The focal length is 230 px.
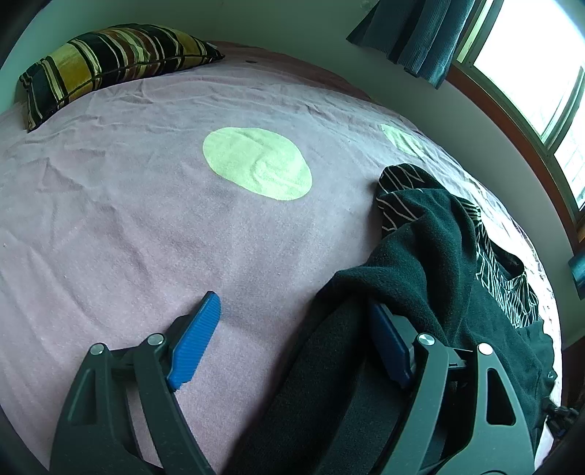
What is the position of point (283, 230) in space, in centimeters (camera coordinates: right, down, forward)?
(-0.4, -0.5, 14.6)

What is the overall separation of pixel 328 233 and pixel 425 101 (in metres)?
0.685

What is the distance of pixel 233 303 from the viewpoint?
0.106 m

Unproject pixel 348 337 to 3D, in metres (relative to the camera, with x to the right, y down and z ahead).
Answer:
(0.028, 0.047, 0.098)

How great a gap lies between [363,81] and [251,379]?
779 mm

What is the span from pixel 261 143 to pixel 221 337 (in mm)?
172

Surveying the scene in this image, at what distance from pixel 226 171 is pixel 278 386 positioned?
5.70 inches

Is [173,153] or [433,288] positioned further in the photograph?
[173,153]

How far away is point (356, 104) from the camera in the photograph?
41.0 centimetres

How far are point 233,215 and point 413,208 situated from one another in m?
0.136

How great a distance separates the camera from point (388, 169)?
21.7cm

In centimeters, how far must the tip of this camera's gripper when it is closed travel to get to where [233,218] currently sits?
5.9

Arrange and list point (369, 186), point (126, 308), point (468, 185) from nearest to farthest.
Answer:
point (126, 308)
point (369, 186)
point (468, 185)

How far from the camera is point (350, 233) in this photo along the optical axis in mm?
169

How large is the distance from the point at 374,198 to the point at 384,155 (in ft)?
0.424

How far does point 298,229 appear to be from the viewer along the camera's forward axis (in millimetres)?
151

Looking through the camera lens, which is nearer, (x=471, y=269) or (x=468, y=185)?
(x=471, y=269)

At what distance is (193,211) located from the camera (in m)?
0.130

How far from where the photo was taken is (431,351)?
61 mm

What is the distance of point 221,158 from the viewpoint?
0.168 m

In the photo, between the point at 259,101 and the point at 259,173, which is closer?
the point at 259,173

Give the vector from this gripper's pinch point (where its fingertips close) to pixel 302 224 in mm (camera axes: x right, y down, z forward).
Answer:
(9, -44, 25)

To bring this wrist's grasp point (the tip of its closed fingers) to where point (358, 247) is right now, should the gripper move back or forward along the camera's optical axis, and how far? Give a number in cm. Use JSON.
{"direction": "forward", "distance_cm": 3.3}

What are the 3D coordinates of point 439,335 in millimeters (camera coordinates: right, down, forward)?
(71, 46, 83)

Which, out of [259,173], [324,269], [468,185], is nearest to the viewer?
[324,269]

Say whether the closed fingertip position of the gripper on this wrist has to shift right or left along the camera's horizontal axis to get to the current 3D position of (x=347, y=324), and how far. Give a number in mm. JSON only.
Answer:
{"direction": "right", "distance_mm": 29}

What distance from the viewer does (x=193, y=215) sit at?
0.420 ft
